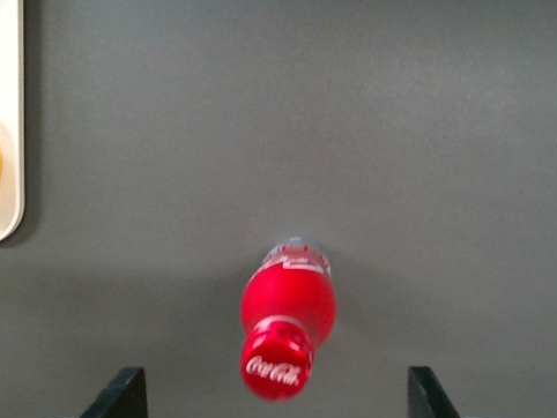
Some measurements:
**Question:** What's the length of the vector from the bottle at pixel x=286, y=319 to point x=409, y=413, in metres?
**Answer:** 0.072m

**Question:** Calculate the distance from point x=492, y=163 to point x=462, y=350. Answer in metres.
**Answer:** 0.144m

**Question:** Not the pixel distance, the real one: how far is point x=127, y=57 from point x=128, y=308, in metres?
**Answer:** 0.190m

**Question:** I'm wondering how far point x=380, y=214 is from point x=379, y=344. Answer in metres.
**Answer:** 0.101m

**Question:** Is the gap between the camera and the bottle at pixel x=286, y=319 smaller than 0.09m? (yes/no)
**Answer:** No

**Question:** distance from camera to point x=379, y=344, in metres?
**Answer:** 0.335m

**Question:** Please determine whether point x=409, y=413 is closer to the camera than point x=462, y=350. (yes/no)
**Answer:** Yes

